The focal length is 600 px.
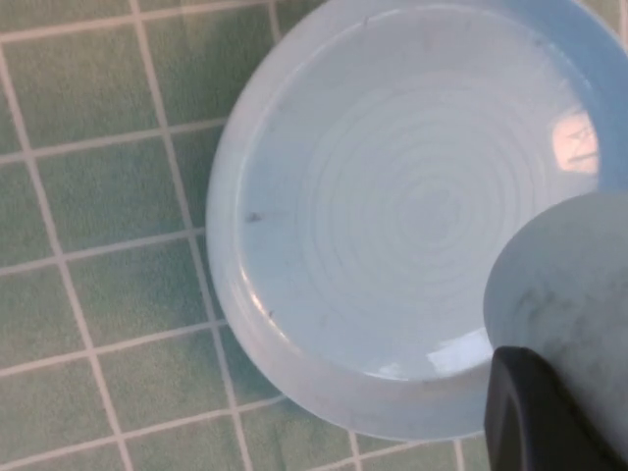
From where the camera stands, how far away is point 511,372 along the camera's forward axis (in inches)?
4.10

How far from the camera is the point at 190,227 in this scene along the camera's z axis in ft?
0.75

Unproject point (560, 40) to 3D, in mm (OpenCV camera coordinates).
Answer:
(96, -79, 237)

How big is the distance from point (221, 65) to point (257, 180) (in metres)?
0.04

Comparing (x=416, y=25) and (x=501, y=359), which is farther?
(x=416, y=25)

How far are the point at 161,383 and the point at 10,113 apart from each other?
0.376 feet

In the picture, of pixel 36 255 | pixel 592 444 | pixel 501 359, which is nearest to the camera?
pixel 592 444

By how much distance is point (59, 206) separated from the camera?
0.712 feet

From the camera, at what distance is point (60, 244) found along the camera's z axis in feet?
0.72

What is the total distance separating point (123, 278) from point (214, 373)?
5.3 centimetres

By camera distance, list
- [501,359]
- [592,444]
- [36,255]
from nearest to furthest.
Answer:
1. [592,444]
2. [501,359]
3. [36,255]

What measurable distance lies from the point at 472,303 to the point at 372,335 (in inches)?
1.82

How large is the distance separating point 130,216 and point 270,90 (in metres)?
0.07

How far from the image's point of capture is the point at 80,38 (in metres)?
0.21

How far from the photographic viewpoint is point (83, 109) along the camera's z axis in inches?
8.35

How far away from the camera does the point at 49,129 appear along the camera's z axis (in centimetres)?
21.1

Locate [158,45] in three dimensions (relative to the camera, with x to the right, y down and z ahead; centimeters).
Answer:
(-5.6, -7.0, 21.3)

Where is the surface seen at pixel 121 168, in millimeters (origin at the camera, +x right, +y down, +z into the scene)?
(-71, -27, 219)

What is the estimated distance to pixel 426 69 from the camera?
23.2cm

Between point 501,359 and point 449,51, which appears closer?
point 501,359

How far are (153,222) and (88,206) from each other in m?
0.02

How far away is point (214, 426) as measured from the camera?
0.817 ft

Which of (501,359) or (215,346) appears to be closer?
(501,359)
